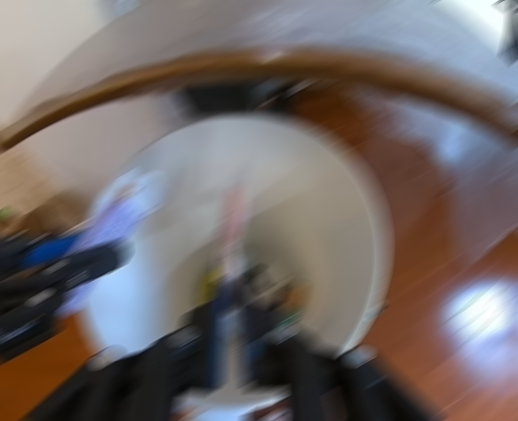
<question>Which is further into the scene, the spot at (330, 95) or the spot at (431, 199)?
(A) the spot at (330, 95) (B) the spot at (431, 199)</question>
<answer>(A) the spot at (330, 95)</answer>
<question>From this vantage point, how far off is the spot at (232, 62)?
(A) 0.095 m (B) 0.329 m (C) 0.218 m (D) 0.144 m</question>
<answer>(D) 0.144 m</answer>
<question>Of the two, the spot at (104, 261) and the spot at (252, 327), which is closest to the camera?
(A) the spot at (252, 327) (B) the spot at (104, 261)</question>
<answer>(A) the spot at (252, 327)</answer>
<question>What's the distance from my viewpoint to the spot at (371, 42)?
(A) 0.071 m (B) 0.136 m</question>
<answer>(B) 0.136 m</answer>
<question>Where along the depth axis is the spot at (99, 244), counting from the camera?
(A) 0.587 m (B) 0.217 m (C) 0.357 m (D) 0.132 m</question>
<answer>(D) 0.132 m</answer>
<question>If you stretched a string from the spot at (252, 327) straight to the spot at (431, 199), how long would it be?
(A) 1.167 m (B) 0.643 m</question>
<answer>(A) 1.167 m</answer>
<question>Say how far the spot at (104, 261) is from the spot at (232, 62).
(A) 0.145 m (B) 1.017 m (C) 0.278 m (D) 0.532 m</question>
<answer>(A) 0.145 m</answer>
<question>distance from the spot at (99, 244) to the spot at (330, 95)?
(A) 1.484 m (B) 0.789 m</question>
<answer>(A) 1.484 m</answer>
